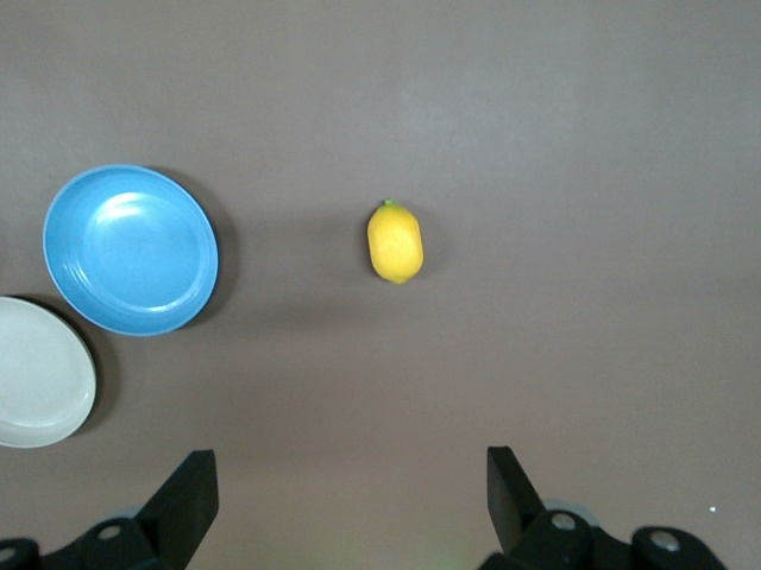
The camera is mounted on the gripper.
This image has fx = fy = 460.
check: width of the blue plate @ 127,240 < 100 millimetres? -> No
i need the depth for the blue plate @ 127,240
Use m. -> Roughly 0.537 metres.
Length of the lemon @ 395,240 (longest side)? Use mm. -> My estimate is 94 millimetres.
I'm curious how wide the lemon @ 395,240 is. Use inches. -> roughly 2.2 inches
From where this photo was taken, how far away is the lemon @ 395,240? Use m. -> Maybe 0.486 metres.
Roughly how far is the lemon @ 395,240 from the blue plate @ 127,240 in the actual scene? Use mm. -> Straight line: 317 millimetres.
